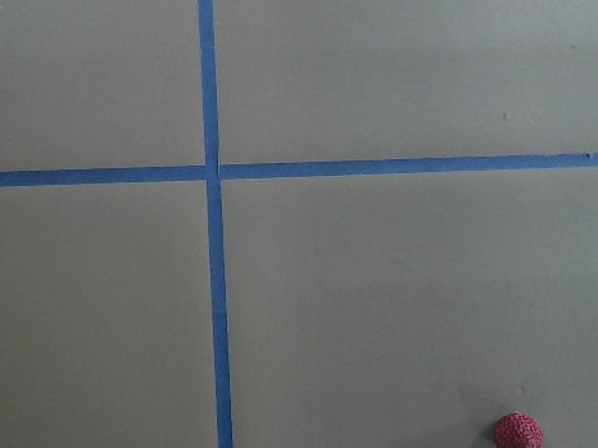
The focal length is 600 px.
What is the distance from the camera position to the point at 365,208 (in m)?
0.410

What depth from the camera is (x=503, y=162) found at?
424mm

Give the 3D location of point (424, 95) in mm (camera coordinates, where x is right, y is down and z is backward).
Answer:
(86, -88, -422)

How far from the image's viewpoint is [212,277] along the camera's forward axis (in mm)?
395

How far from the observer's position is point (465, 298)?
1.353 ft

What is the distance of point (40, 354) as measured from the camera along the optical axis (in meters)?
0.378

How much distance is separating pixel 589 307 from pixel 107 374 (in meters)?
0.334

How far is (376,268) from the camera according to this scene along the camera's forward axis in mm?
407

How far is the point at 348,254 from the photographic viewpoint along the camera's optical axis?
1.333ft

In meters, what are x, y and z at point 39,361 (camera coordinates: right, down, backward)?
(-0.168, 0.089, -0.378)

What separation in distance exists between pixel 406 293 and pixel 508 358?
85 mm

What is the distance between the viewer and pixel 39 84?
394mm

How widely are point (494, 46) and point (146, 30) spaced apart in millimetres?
240

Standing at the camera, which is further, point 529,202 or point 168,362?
point 529,202

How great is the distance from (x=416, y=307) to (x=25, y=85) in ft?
0.983

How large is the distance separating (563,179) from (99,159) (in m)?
0.320

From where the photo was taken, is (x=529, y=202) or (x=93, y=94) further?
(x=529, y=202)

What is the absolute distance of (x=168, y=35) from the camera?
40.6 cm

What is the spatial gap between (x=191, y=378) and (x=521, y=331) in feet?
0.749

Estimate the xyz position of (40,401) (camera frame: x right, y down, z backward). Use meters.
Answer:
(-0.167, 0.114, -0.376)
